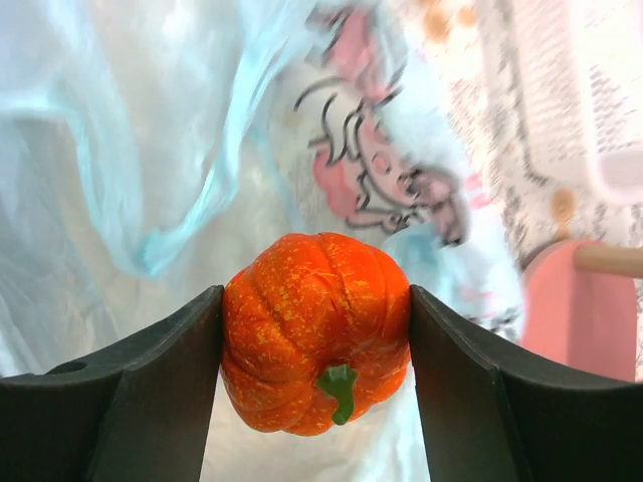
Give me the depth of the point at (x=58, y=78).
12.0 in, roughly.
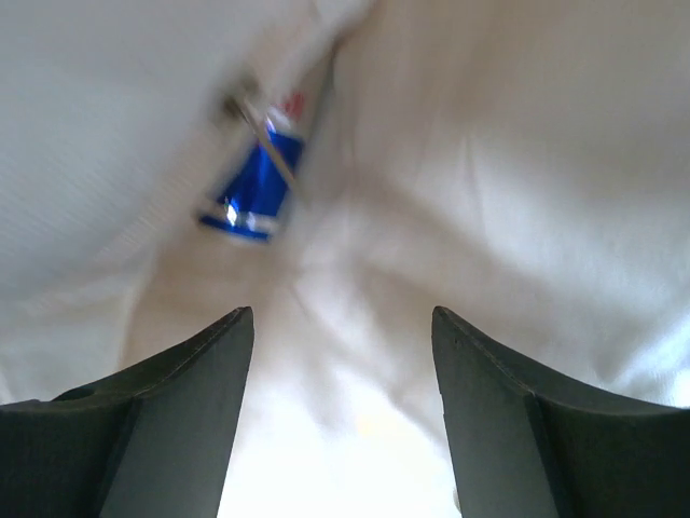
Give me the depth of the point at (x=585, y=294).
7.1 in, roughly.
